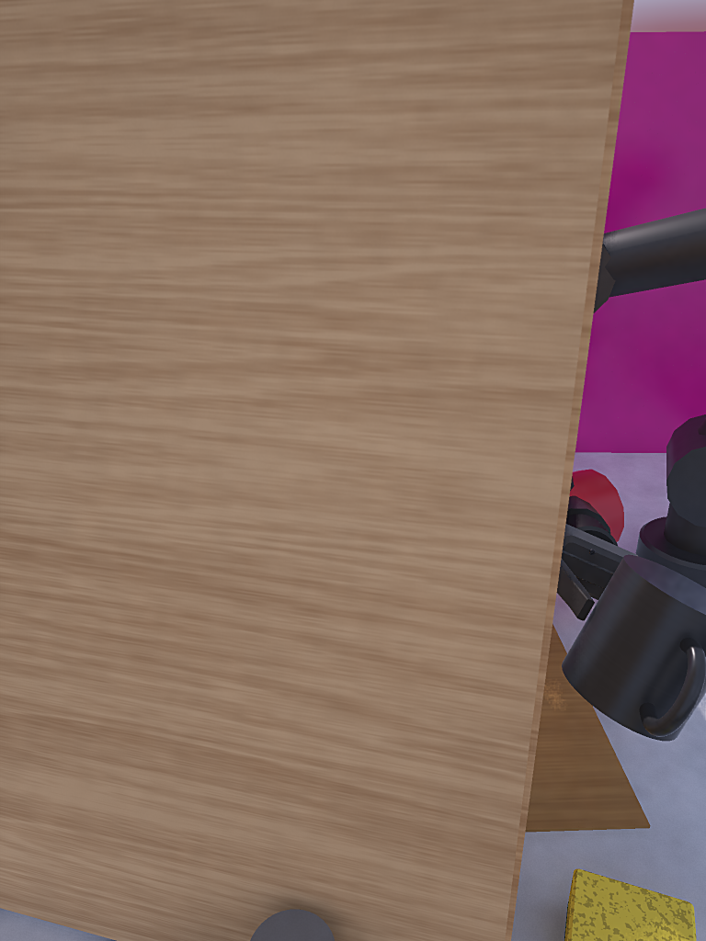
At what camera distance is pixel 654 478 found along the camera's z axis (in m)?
1.062

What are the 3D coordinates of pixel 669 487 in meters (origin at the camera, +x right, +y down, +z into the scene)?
(0.339, 0.018, 0.759)

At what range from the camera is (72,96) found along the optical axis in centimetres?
23.7

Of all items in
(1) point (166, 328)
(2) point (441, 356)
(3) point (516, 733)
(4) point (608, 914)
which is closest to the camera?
(2) point (441, 356)

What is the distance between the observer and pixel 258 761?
1.119ft

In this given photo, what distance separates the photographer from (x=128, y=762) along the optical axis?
0.366 metres

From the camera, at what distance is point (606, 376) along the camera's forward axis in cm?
110.2

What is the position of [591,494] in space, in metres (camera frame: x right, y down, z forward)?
(0.239, 0.024, 0.710)

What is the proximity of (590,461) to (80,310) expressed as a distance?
3.211 ft

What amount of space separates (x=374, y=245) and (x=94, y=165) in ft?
0.336

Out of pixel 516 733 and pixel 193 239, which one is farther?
pixel 516 733

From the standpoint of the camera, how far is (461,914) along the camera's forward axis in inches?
13.69

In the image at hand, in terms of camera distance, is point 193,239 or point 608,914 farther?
point 608,914

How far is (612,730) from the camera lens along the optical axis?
596 mm

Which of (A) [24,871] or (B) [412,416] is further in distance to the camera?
(A) [24,871]

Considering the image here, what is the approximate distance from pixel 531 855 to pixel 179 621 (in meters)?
0.331

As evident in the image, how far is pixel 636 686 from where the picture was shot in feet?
1.463

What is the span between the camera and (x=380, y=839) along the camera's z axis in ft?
1.120

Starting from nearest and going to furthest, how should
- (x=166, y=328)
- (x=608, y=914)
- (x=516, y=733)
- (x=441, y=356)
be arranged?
(x=441, y=356) → (x=166, y=328) → (x=516, y=733) → (x=608, y=914)

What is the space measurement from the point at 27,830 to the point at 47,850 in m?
0.017

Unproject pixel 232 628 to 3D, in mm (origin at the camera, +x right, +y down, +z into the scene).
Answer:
(-53, 69, 312)

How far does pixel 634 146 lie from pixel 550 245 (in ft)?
2.960

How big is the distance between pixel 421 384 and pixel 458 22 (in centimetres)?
10.7
